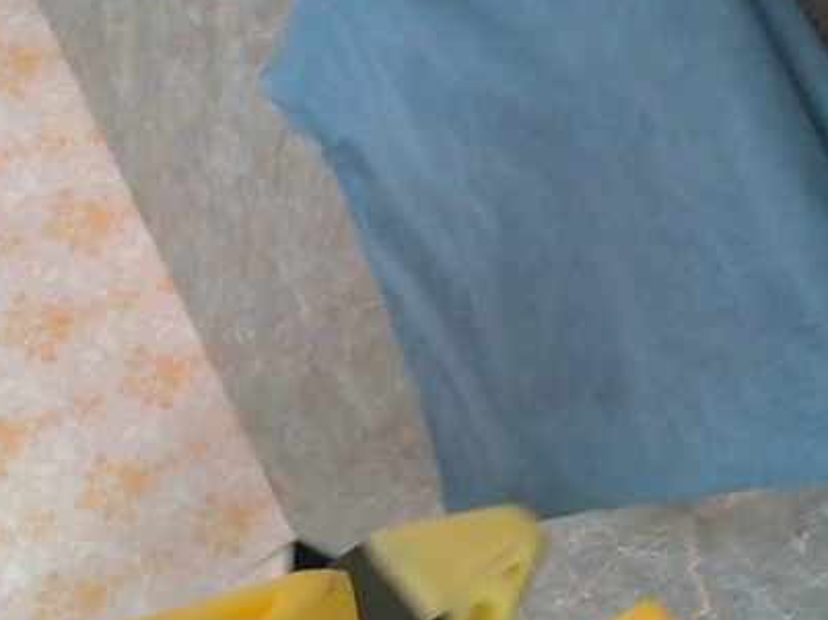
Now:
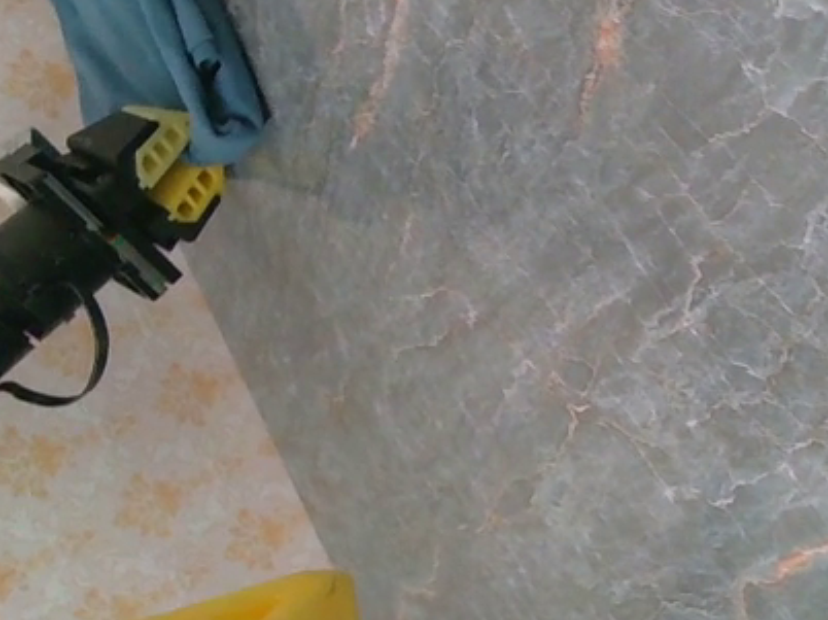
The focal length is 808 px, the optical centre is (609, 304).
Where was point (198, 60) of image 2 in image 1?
moved
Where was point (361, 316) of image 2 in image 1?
[328, 278]
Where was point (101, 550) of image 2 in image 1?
[70, 529]
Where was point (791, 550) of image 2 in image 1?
hidden
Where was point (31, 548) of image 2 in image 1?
out of view
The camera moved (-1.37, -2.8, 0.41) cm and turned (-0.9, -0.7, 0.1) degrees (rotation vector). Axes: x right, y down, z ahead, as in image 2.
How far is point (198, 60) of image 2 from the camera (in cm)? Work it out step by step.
In image 1: it moved, so can't triangulate
Depth by eye ≈ 40.9 cm
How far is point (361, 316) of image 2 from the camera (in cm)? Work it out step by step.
In image 1: (328, 278)
Lens distortion: small
Corrected for the turn = (328, 278) rotated by (0.9, 0.7, -0.1) degrees = (339, 266)
Disparity in y = 266 - 316 = -50 px
Pixels from centre = 266 - 304 = -38 px
Depth = (focal length × move down - pixels from centre × move ahead) / disparity = (808 × (-2.8) - (-38) × 0.41) / (-50) = (-2262.4 - (-15.58)) / (-50) = -2246.82 / (-50) = 44.9 cm
